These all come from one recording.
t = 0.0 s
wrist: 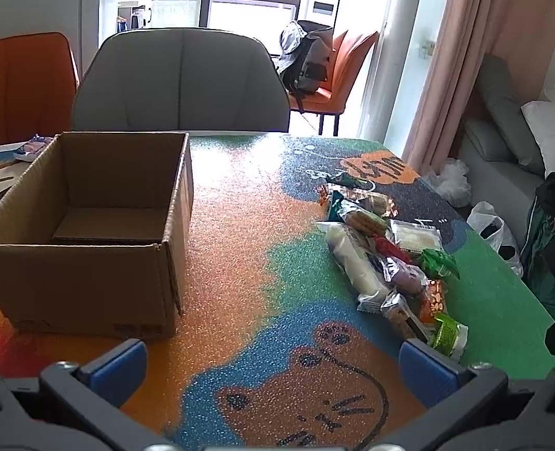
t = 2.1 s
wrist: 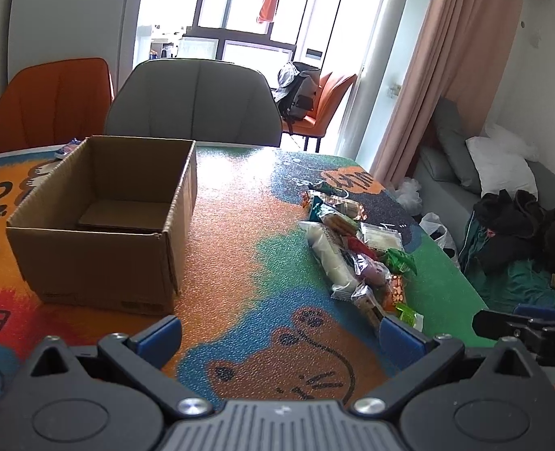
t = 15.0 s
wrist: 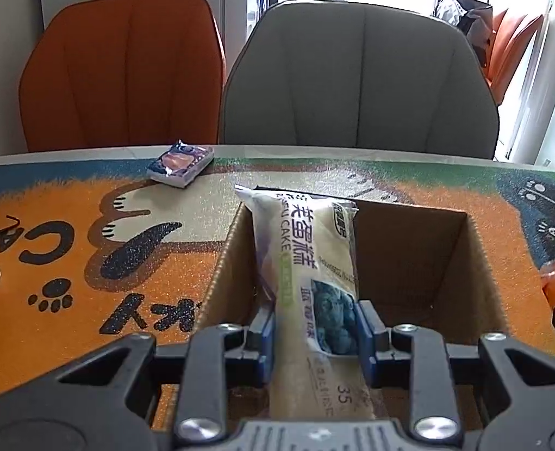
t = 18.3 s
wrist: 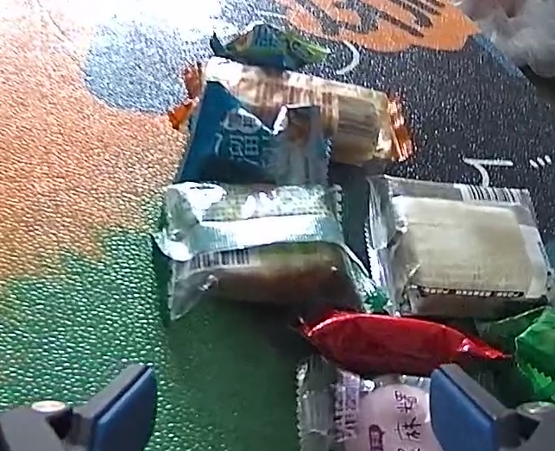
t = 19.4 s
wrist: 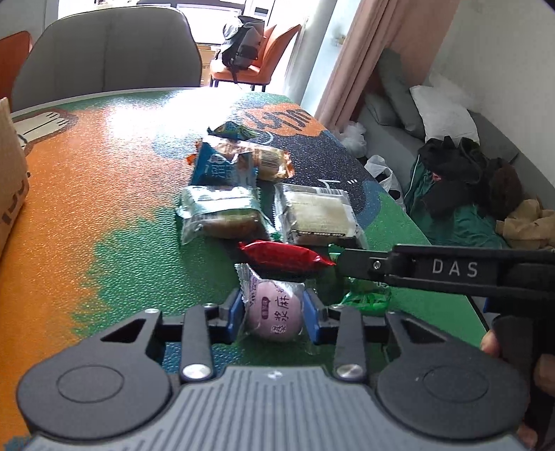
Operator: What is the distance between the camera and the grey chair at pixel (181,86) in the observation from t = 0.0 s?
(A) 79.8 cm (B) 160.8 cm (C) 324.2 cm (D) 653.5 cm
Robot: A
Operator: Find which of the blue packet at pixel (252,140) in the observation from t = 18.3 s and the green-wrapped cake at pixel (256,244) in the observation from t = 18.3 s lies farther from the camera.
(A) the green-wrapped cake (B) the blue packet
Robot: B
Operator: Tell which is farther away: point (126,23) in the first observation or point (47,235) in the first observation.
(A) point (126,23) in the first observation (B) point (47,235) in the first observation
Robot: A
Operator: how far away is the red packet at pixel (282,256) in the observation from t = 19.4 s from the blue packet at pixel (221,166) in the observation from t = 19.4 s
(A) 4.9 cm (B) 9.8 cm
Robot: B
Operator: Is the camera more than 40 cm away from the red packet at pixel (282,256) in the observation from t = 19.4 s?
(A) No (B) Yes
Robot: A
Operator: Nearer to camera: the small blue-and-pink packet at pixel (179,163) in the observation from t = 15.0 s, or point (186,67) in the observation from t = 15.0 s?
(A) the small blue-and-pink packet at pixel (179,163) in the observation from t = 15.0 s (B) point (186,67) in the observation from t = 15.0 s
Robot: A
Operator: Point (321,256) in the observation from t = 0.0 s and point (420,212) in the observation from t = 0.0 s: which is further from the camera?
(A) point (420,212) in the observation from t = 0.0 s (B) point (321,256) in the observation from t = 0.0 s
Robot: A
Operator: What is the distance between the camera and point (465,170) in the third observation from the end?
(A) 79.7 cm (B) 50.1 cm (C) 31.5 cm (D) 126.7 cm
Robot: B
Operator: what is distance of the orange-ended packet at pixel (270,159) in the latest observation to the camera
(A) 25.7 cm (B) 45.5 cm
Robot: A
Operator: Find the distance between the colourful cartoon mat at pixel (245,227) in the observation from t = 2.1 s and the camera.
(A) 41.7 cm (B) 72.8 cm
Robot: A
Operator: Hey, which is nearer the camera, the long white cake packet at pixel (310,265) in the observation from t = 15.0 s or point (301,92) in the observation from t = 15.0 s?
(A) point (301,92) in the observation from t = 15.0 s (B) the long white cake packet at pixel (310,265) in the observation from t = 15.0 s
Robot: B
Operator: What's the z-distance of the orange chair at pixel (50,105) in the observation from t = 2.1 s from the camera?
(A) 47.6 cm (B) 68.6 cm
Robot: B
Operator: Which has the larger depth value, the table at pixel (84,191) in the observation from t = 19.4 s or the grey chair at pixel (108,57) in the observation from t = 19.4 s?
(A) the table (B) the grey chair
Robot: B
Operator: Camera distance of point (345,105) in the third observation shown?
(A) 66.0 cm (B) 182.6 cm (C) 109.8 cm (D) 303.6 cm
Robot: A
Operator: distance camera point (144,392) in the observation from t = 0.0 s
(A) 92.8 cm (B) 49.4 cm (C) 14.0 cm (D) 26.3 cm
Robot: D
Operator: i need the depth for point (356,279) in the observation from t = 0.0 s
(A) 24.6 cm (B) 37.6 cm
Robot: B
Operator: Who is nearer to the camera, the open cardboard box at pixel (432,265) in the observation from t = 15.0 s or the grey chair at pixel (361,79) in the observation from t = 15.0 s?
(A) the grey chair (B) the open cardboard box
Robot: B
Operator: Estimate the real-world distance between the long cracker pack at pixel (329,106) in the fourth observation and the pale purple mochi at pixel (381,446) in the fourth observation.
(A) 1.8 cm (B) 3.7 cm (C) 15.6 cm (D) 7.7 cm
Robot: C
